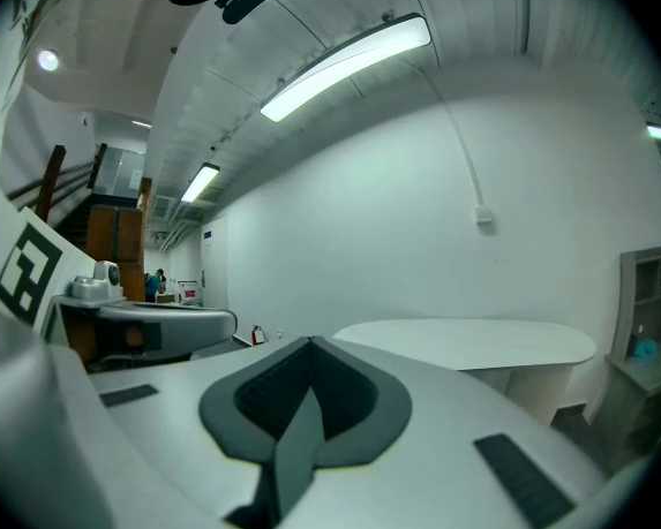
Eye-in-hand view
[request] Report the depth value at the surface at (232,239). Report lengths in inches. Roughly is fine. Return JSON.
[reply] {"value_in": 91}
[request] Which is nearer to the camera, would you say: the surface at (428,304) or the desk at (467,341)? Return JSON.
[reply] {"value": "desk at (467,341)"}
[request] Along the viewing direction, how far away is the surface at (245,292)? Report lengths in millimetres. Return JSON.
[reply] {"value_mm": 2105}
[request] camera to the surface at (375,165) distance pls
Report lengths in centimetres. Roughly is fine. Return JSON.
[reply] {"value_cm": 113}
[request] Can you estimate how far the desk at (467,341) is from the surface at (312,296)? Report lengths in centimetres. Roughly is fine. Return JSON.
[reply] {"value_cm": 114}
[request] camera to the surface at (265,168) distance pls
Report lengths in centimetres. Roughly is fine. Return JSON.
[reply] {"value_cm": 184}
